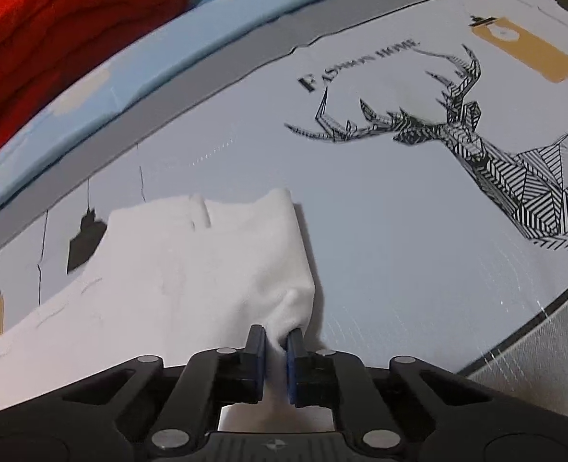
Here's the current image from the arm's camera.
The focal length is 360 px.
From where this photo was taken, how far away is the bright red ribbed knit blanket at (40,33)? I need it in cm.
around 41.1 cm

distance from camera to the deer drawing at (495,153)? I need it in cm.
around 20.2 cm

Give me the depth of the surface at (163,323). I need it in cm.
around 18.3 cm

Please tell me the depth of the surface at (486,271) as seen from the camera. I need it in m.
around 0.167 m

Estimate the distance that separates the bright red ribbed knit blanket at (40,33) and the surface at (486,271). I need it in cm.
around 64.6 cm

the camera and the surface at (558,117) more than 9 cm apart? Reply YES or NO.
YES

